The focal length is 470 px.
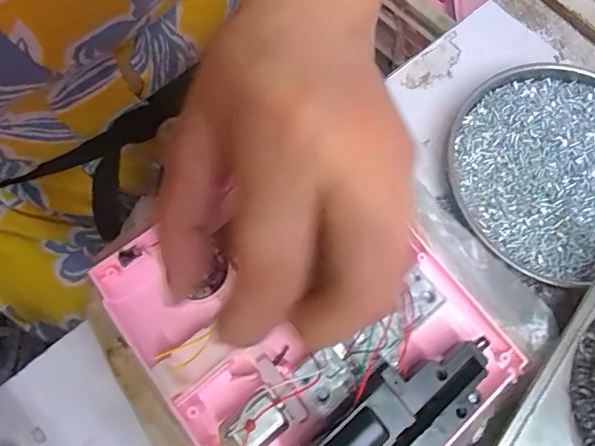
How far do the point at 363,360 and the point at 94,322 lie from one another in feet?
0.402

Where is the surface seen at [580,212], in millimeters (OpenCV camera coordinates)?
(167, -6, 256)

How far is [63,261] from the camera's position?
1.185 ft

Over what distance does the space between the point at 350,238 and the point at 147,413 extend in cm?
14.1

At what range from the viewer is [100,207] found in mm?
326

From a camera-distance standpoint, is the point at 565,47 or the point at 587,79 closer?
the point at 587,79

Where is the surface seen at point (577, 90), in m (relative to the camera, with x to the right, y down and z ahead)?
(0.177, -0.083, 0.268)

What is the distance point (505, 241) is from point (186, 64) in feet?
0.739

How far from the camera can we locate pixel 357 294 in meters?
0.137

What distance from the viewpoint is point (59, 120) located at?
0.934ft

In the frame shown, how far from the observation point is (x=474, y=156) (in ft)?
0.876

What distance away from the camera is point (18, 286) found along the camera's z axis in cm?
38.0

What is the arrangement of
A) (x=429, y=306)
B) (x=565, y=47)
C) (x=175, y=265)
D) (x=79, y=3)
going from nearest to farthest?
(x=175, y=265)
(x=79, y=3)
(x=429, y=306)
(x=565, y=47)

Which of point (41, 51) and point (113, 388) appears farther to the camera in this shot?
point (113, 388)

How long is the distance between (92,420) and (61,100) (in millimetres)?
167

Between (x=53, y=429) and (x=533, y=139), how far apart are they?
297 mm

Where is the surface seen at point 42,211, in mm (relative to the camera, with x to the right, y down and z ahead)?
(-163, -11, 345)

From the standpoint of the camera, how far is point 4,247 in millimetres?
364

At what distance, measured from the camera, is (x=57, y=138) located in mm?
296

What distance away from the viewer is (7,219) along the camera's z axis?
348mm

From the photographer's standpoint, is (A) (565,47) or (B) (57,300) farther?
(B) (57,300)

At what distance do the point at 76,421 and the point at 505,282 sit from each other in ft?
0.735

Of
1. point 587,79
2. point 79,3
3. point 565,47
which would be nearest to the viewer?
point 79,3
